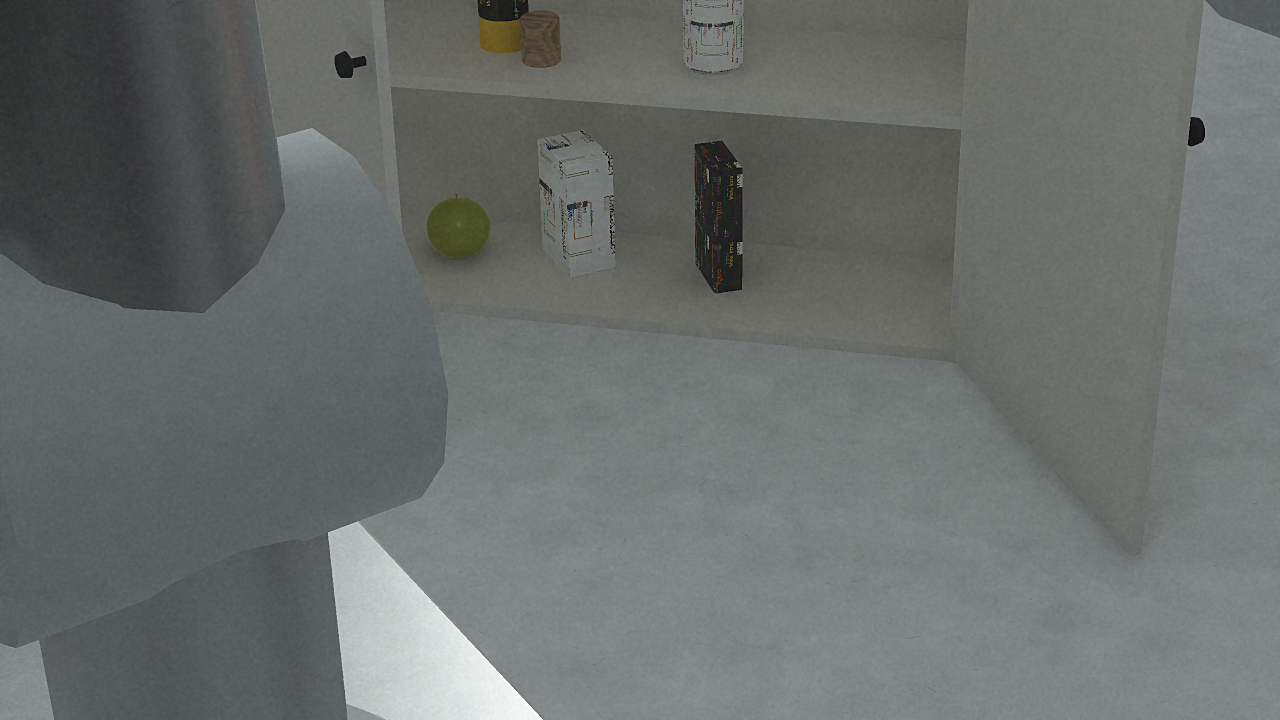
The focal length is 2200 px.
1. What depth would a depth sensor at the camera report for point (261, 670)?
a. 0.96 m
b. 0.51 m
b.
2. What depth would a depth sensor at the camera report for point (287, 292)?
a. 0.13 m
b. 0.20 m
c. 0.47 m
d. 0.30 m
c.
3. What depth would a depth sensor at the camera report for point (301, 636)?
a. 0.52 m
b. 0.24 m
a.
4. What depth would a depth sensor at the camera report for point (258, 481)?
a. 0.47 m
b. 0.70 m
a.
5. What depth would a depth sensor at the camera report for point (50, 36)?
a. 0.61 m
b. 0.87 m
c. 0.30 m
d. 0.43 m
d.
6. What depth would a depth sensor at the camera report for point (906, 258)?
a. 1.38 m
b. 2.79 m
b.
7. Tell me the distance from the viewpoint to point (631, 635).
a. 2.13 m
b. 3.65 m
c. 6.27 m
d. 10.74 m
a.
